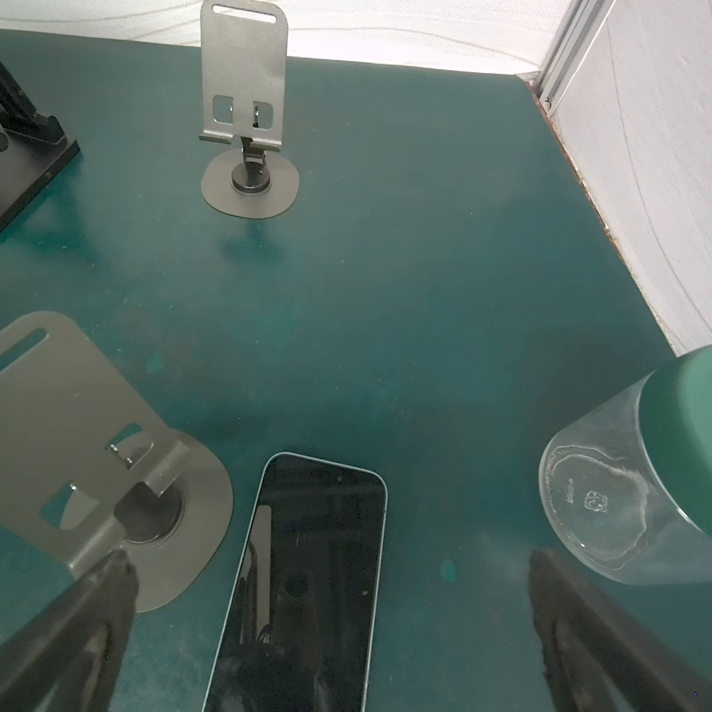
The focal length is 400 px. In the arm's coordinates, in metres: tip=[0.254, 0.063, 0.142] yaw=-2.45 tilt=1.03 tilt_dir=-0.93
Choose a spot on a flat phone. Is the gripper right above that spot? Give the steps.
Flat phone: pixel (299, 592)
Going straight down, the gripper lands at: (302, 595)
Error right in the picture ≈ -0.002 m
Error up in the picture ≈ 0.001 m
Picture right, in the arm's axes = (cos(yaw), sin(yaw)) = (cos(-2.45), sin(-2.45)) = (-0.770, -0.638)
Picture up, in the arm's axes = (-sin(yaw), cos(yaw)) = (0.638, -0.770)
Move = error right · picture right + error up · picture up = -0.002 · (-0.770, -0.638) + 0.001 · (0.638, -0.770) = (0.002, 0.001) m
Target = tip + move = (0.254, 0.063) + (0.002, 0.001) = (0.256, 0.064) m
Distance to move = √(0.002² + 0.001²) = 0.002 m
Lined up (within 0.02 m)? 0.002 < 0.02, so yes
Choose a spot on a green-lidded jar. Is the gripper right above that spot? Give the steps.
Green-lidded jar: pixel (705, 469)
Going straight down, the gripper lands at: (302, 595)
Error right in the picture ≈ 0.141 m
Error up in the picture ≈ 0.032 m
Picture right, in the arm's axes = (cos(yaw), sin(yaw)) = (cos(-2.45), sin(-2.45)) = (-0.770, -0.638)
Picture up, in the arm's axes = (-sin(yaw), cos(yaw)) = (0.638, -0.770)
Move = error right · picture right + error up · picture up = 0.141 · (-0.770, -0.638) + 0.032 · (0.638, -0.770) = (-0.088, -0.115) m
Target = tip + move = (0.254, 0.063) + (-0.088, -0.115) = (0.166, -0.052) m
Distance to move = √((-0.088)² + (-0.115)²) = 0.145 m
Lined up (within 0.02 m)? 0.145 ≥ 0.02, so no
